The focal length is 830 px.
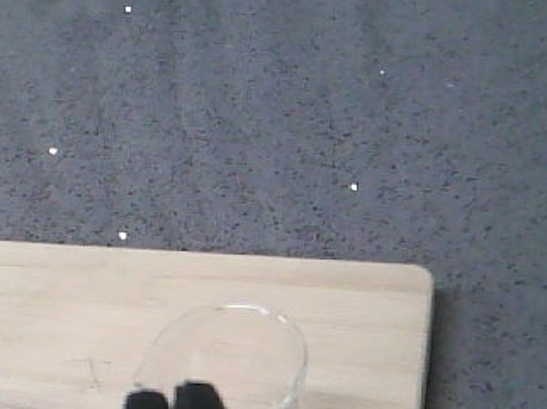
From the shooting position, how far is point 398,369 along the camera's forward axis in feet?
1.040

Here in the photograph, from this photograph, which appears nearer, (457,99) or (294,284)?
(294,284)

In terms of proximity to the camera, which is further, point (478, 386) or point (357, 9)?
point (357, 9)

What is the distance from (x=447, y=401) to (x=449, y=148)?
0.164 metres

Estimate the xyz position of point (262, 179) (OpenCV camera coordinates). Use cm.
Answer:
(-0.6, -1.4, 45.2)

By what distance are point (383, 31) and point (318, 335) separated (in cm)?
28.2

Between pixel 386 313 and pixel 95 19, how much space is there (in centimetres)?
40.0

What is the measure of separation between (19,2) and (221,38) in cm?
21.6

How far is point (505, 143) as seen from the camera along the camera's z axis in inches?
17.58

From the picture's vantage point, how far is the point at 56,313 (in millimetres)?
364

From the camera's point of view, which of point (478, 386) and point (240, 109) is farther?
point (240, 109)

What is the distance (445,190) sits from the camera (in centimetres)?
42.2

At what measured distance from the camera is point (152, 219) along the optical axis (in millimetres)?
438

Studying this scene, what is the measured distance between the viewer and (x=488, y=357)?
34.0 cm

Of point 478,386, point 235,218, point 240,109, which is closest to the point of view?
point 478,386

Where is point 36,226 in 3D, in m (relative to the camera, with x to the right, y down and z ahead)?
(-0.130, 0.012, 0.446)

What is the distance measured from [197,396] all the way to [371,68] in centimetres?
43.4

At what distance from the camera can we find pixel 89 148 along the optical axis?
500mm

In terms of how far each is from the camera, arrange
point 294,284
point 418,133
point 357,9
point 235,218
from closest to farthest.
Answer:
point 294,284
point 235,218
point 418,133
point 357,9

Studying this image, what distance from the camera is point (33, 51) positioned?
618 millimetres

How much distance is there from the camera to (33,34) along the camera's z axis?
0.642 metres

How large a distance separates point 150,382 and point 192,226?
0.576 feet

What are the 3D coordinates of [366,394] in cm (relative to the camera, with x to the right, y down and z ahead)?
(3.4, 7.0, 31.0)
